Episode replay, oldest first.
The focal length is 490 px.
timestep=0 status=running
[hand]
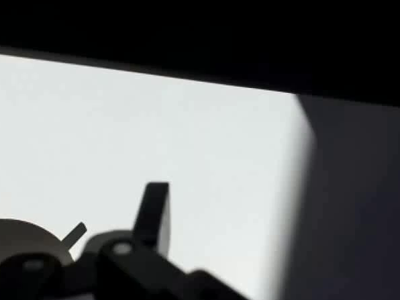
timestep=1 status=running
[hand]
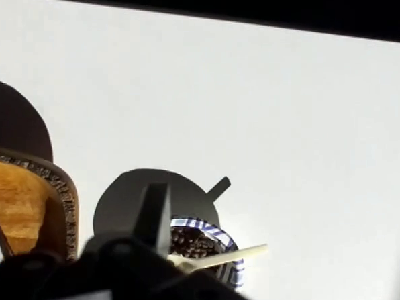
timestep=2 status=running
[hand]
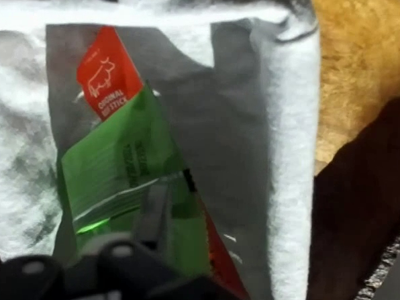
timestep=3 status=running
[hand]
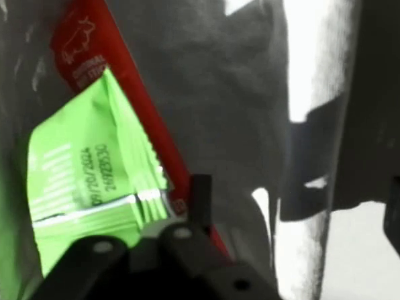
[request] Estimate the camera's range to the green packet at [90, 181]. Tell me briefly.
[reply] It's 0.173 metres away.
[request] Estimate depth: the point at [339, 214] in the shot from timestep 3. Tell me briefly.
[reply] I'd say 0.279 metres.
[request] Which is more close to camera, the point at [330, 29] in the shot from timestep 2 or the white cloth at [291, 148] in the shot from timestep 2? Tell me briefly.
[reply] the white cloth at [291, 148] in the shot from timestep 2
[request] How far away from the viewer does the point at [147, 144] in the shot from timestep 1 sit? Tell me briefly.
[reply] It's 0.561 metres away.
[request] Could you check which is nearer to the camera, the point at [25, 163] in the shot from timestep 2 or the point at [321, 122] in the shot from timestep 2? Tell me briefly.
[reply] Pretty sure it's the point at [25, 163] in the shot from timestep 2.
